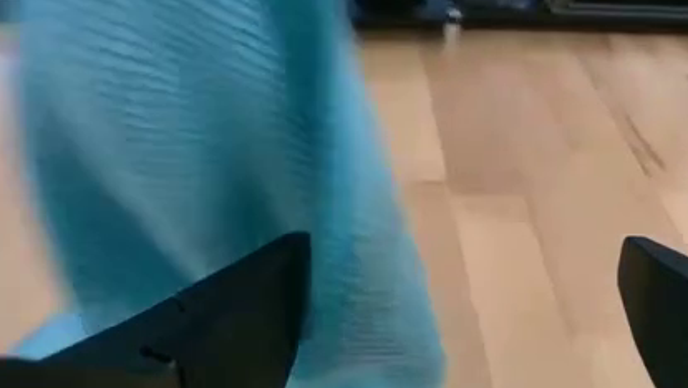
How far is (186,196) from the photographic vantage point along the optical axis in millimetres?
107

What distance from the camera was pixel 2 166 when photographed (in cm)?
35.6

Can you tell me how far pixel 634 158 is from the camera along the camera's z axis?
1.157 feet

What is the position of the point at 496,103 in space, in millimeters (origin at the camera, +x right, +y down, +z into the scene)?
(117, -69, 396)

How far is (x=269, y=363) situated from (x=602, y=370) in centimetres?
22.1

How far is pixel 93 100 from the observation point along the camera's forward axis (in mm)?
94

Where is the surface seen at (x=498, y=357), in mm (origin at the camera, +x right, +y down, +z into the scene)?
(76, 80, 257)

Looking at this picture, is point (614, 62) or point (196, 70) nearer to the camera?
point (196, 70)

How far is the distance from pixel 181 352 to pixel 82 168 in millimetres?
50

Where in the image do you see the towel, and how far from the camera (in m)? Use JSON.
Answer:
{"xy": [203, 111], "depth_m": 0.100}

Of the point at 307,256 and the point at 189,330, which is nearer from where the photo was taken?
the point at 189,330

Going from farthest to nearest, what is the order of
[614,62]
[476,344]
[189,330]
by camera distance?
[614,62] > [476,344] > [189,330]

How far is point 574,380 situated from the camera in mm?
247

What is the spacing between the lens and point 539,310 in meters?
0.274

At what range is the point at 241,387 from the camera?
78 millimetres

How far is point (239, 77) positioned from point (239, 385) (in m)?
0.051

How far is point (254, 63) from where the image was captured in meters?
0.097

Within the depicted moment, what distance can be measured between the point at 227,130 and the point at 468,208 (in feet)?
0.801
